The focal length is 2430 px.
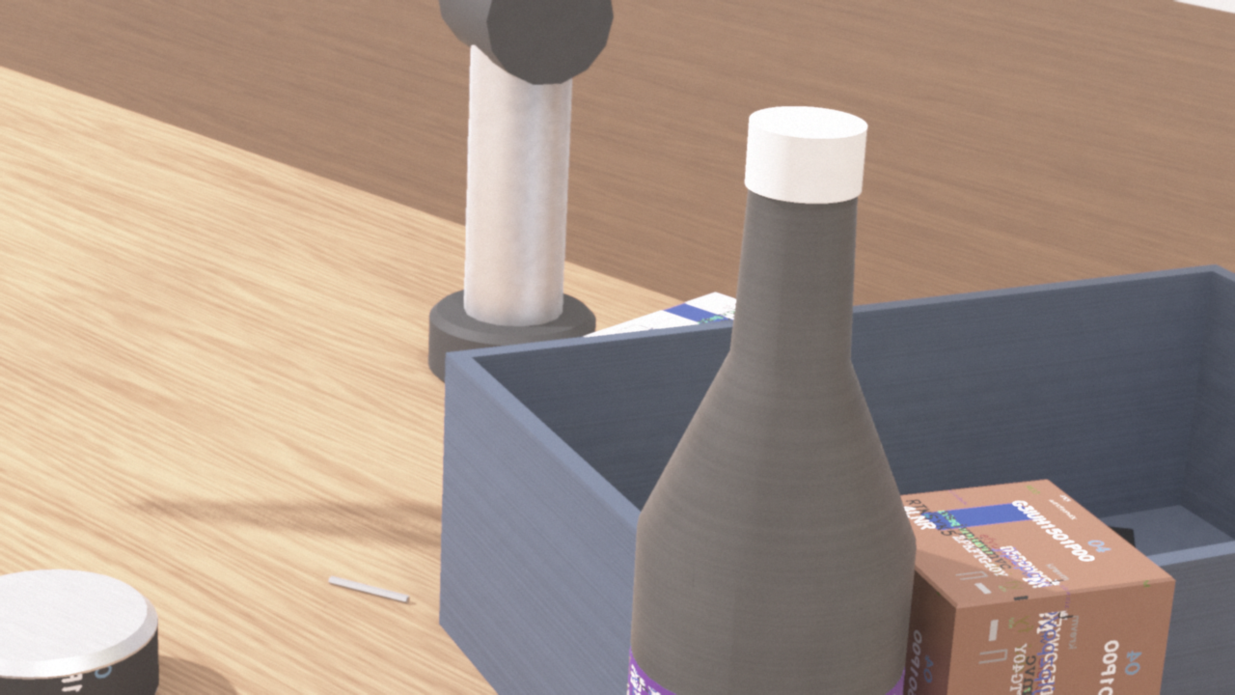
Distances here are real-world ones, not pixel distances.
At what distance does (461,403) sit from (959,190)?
3.351 meters

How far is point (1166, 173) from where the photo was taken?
4.396 metres

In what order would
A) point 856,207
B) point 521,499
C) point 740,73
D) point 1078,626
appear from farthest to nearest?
point 740,73 > point 521,499 > point 1078,626 > point 856,207

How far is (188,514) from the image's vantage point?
1.096 m

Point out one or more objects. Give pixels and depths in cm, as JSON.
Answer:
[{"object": "bottle", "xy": [781, 462], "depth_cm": 62.7}]

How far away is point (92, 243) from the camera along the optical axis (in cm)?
144.9

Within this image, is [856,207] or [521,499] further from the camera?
[521,499]

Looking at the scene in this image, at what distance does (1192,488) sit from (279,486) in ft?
1.402

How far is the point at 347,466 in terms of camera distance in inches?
45.48

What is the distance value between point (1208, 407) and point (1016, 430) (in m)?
0.099

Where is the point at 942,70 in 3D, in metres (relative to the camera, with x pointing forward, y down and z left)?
(5.050, -0.574, -0.674)

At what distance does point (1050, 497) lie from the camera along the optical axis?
2.392 ft

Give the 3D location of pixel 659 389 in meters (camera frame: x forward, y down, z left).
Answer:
(1.005, 0.017, -0.017)

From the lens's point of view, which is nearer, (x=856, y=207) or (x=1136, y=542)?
(x=856, y=207)

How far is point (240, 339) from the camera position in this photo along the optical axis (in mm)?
1309

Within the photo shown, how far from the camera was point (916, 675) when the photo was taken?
683 mm

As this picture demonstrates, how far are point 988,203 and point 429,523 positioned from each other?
316.6 cm

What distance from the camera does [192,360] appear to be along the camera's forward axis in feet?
4.187
